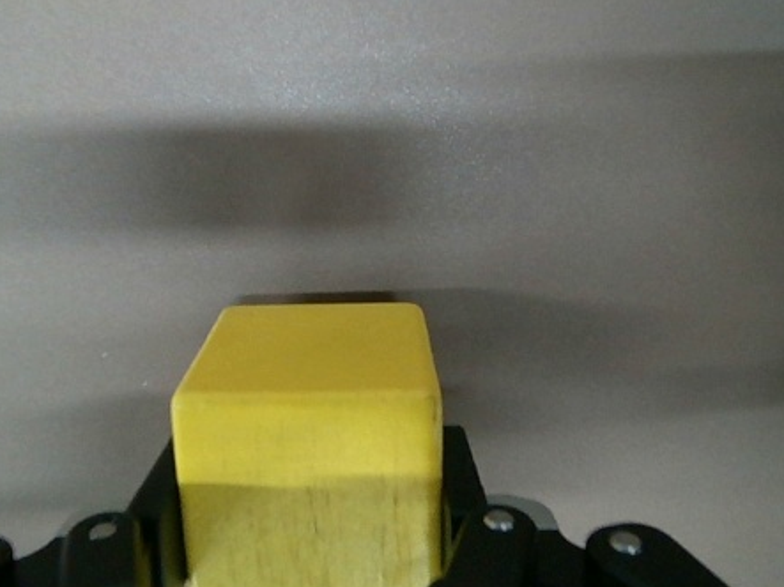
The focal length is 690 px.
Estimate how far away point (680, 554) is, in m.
0.104
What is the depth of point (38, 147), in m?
0.180
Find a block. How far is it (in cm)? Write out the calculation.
Pixel: (307, 407)
Edges: (177, 463), (439, 463)
Span in pixels = 439 - 177 = 262 px
True span: about 4.8 cm
Depth = focal length * true span / span in pixels = 690 * 4.8 / 262 = 12.6 cm
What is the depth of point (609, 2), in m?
0.183
